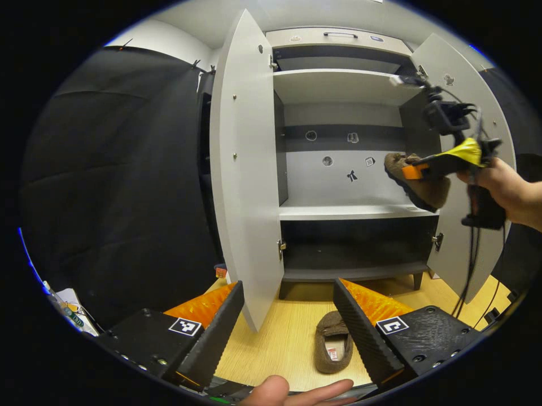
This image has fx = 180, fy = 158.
sensor-to-shoe cabinet located at 339,84 distance - 43.4 cm
lens-to-spot at 325,165 distance - 67.2 cm
the spot at 213,228 to the spot at 207,150 straight line - 50.8 cm
camera range gap the spot at 158,165 over the spot at 442,252 - 44.8 cm
the spot at 213,228 minus the spot at 175,248 depth - 20.6 cm
estimated 3D distance, the spot at 442,252 to the shoe cabinet located at 339,84 - 64.1 cm
the spot at 158,165–the spot at 353,172 distance - 87.1 cm
closer: the spot at 207,150 or the spot at 353,172 - the spot at 353,172
